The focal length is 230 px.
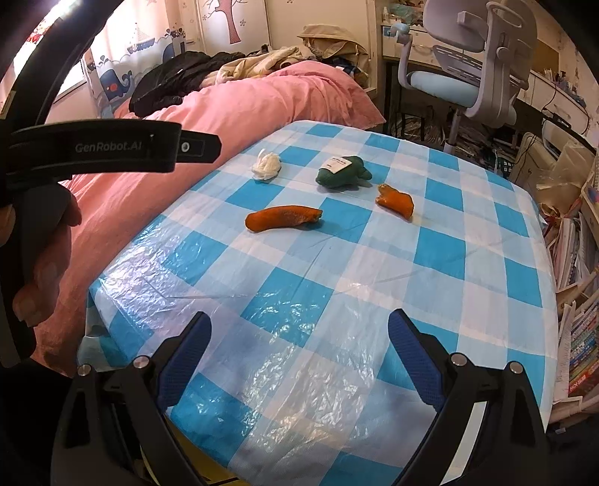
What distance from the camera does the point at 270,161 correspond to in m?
0.30

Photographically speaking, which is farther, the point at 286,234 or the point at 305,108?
the point at 305,108

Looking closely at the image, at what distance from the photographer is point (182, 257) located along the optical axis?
218 mm

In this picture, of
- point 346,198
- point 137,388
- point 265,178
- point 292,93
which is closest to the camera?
point 137,388

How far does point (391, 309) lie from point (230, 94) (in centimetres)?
62.5

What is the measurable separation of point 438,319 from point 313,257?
123 mm

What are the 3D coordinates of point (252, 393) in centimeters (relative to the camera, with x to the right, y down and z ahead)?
(-3.2, 9.6, 13.2)

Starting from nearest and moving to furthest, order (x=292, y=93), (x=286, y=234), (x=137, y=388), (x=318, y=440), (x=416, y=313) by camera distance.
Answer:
(x=137, y=388) < (x=318, y=440) < (x=416, y=313) < (x=286, y=234) < (x=292, y=93)

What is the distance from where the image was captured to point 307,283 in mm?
190

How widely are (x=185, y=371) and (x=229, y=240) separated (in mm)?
162

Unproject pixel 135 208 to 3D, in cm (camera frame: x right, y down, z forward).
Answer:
(-21.9, -5.7, 24.8)

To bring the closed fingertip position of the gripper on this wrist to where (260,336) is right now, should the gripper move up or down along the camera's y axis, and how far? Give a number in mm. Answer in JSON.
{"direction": "down", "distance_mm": 27}

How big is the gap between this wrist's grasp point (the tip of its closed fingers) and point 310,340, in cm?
4.0

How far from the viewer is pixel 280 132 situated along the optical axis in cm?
40.1

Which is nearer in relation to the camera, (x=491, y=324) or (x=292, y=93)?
(x=491, y=324)

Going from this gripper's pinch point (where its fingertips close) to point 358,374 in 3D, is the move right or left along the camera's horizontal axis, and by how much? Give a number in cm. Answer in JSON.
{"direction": "right", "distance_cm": 3.9}

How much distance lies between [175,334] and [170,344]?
0.10m

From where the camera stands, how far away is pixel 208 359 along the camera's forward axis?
5.86 inches

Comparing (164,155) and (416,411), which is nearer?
(164,155)

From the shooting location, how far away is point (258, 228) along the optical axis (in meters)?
0.23

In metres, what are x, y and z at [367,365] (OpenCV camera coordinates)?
(0.047, 0.079, 0.141)

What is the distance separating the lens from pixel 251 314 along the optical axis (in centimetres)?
17.4

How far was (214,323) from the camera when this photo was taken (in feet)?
0.56

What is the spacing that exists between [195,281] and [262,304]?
70 millimetres

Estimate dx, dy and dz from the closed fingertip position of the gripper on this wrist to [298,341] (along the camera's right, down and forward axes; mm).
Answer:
(-2, 29, 28)

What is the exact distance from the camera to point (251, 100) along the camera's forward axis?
433 mm

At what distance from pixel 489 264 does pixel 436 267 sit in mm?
73
